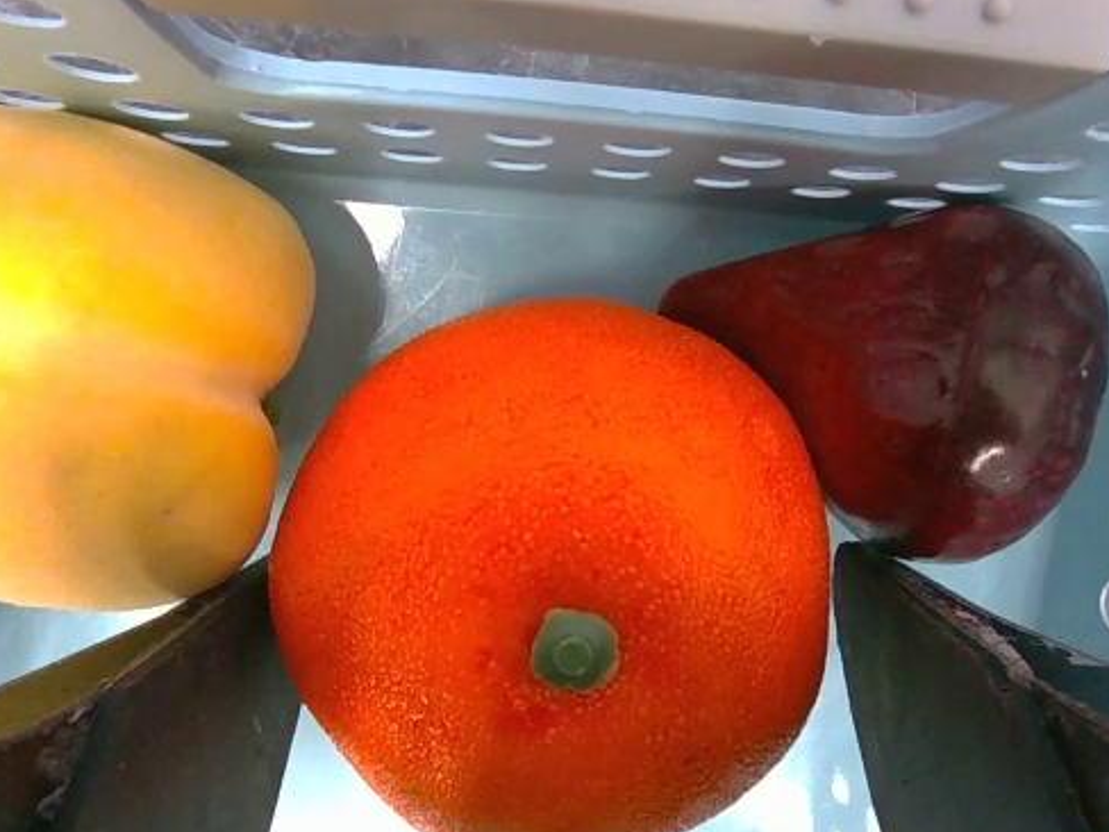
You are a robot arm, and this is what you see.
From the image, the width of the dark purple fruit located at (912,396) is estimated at 4.3 centimeters.
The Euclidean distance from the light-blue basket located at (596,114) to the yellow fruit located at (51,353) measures 6.3 centimeters.
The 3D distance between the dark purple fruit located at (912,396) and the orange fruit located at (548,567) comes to 5.1 centimeters.
